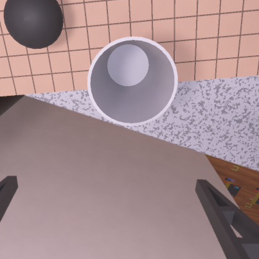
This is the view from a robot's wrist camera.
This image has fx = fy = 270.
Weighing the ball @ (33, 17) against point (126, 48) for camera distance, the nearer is the ball @ (33, 17).
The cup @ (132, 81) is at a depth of 36.6 cm.
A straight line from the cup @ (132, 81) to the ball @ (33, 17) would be 14.9 cm long.
